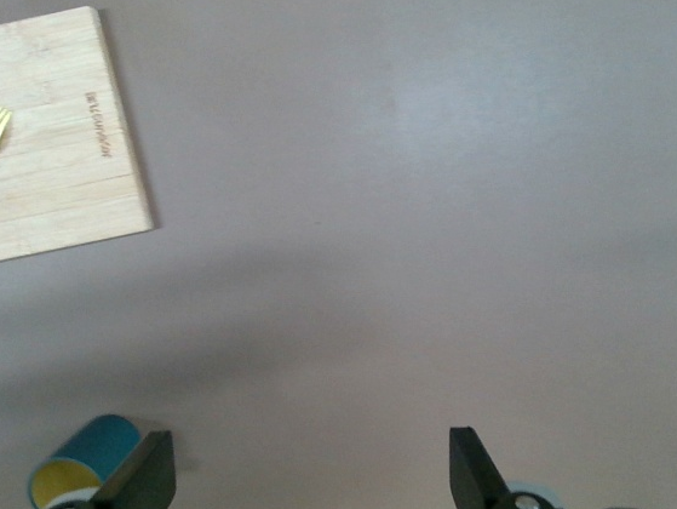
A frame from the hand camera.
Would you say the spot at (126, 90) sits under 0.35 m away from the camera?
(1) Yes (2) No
2

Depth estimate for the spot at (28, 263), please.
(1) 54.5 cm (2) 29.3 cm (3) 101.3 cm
1

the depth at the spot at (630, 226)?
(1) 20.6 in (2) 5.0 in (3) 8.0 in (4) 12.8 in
1

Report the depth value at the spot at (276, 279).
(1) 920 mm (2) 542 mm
2

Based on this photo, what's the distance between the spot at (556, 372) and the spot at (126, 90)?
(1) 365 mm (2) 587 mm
2

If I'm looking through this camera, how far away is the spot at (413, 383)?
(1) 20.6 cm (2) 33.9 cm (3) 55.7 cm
3

